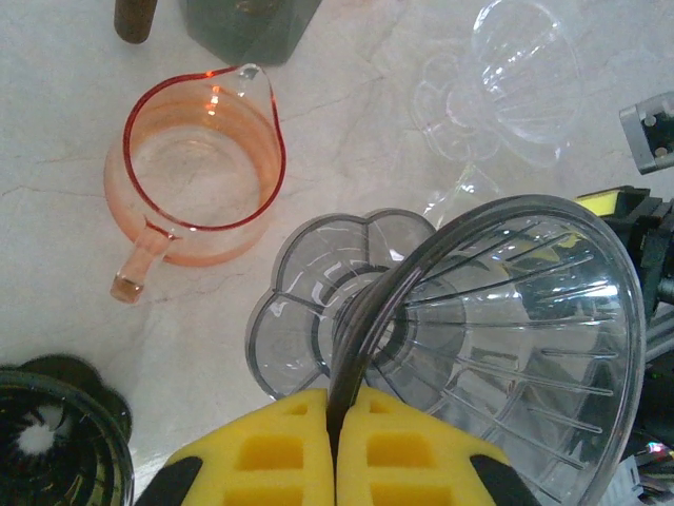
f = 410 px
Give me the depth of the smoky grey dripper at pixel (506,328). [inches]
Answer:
Approximately 6 in.
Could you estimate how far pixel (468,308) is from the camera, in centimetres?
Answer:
Approximately 16 cm.
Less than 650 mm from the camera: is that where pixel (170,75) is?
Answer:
Yes.
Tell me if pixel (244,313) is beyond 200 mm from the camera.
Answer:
Yes.
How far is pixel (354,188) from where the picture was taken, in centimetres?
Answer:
Approximately 32 cm.
